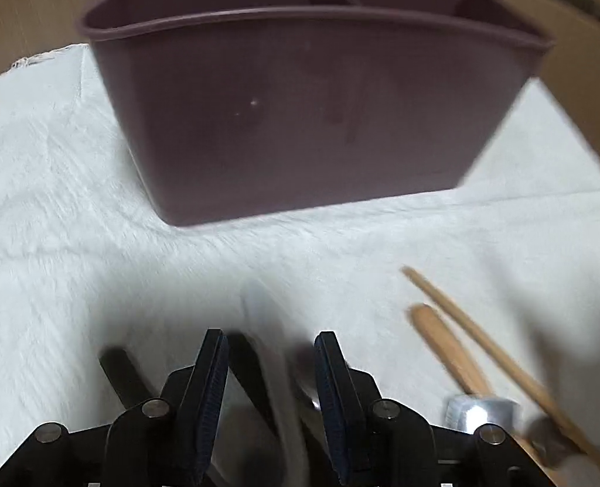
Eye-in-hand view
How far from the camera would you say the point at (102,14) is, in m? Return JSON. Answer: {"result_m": 0.09}
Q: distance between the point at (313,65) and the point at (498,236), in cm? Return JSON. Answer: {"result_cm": 15}
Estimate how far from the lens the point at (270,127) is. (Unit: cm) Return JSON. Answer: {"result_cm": 12}
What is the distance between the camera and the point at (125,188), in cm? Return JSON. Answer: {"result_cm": 17}
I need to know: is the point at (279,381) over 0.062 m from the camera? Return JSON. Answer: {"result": true}
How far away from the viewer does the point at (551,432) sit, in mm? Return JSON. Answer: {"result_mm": 132}
